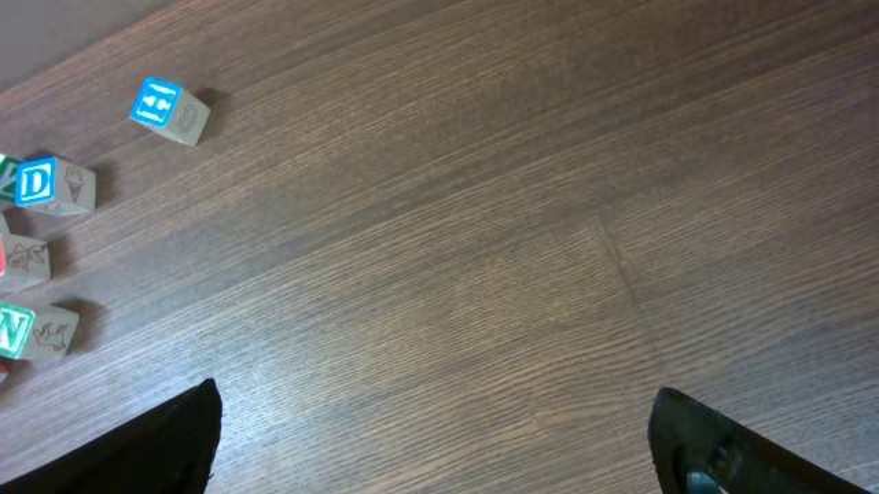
How much does the wrist need to advance for the fingertips to be even with the cube at <169, 110>? About 22.3 cm, forward only.
what in-plane offset gets the end effector aligned with the cube at <169, 110> in the wrist cam view It needs 17.3 cm to the left and 3.2 cm up.
